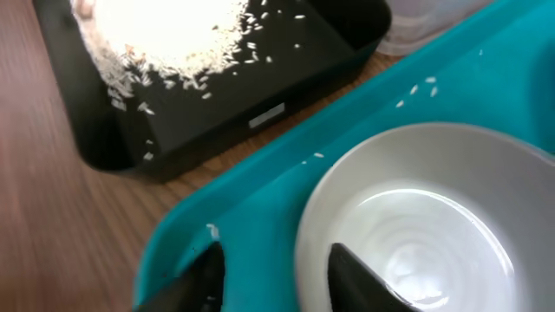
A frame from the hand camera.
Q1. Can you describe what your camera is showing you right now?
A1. I see a white bowl on a teal tray, with a few small white bits scattered on the tray. Beside it is a black tray holding a pile of white flakes or grains, and both trays are on a brown wooden surface. The dark tips of my gripper show at the bottom edge.

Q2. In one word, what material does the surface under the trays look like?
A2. Wood

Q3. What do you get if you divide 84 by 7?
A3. It's 12.

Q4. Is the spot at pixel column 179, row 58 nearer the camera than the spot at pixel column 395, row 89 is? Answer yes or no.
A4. no

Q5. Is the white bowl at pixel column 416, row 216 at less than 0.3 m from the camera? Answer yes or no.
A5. yes

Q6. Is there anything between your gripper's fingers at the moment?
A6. No, my gripper is open and doesn't appear to be holding anything.

